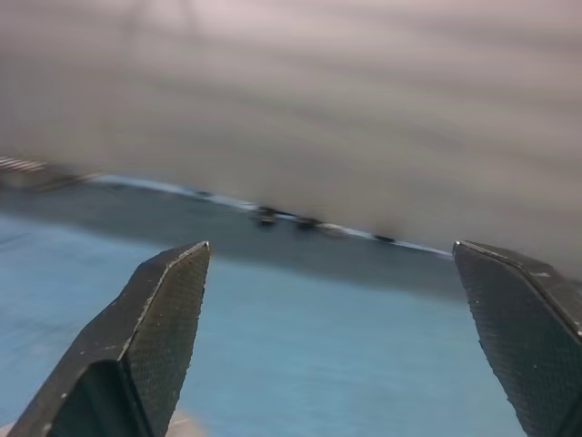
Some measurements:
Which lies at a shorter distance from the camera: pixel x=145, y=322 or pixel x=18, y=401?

pixel x=145, y=322

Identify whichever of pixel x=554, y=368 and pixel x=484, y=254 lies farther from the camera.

pixel x=484, y=254

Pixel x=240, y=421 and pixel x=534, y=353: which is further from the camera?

pixel x=240, y=421

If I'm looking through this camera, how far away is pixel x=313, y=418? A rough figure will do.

approximately 23 cm

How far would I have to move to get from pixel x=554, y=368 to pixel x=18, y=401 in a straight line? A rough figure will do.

approximately 26 cm

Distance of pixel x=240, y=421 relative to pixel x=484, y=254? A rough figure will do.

approximately 19 cm

